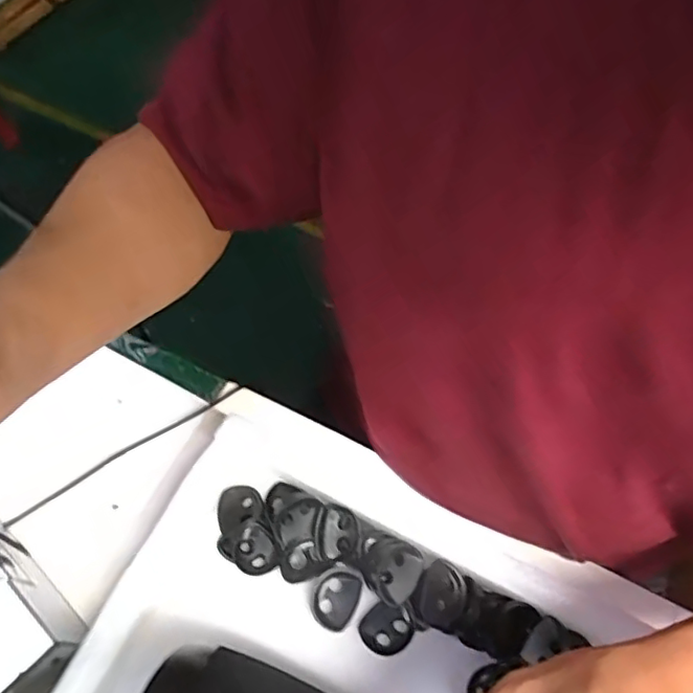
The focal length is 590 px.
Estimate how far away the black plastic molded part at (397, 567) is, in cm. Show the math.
Opposite edges: (405, 542), (380, 598)
True size ≈ 3.9 cm
Size in the image = √((405 − 380)² + (598 − 542)²) = 61 px
Depth = focal length × true size / size in the image = 590 × 3.9 / 61 = 37.7 cm
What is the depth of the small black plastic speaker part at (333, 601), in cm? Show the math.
Opposite edges: (349, 572), (323, 627)
True size ≈ 3.8 cm
Size in the image = √((349 − 323)² + (627 − 572)²) = 61 px
Depth = focal length × true size / size in the image = 590 × 3.8 / 61 = 36.8 cm
